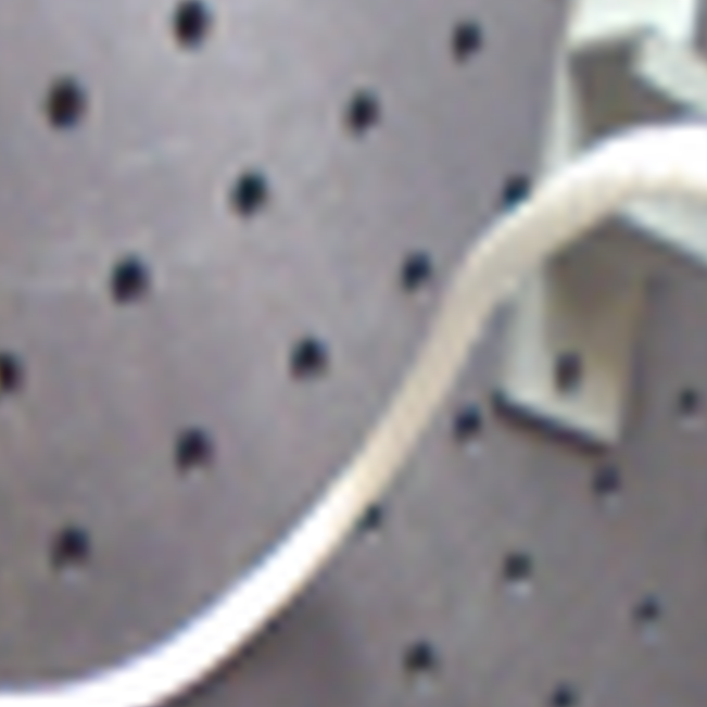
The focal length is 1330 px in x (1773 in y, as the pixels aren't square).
Question: What's the 3D distance the spot at (612, 650) to the spot at (44, 246)? I need it in centimetres.
Answer: 13.3 centimeters.

Question: What's the 3D distance the spot at (195, 284) to the spot at (359, 650)? I need it in centimetres.
Answer: 6.0 centimeters.

Question: What's the 3D distance the spot at (523, 460) to the spot at (233, 119)? I need it in centimetres.
Answer: 7.8 centimeters.

Question: What is the distance between the camera and the spot at (523, 460)? I need it in centimetres.
Answer: 26.1 centimeters.

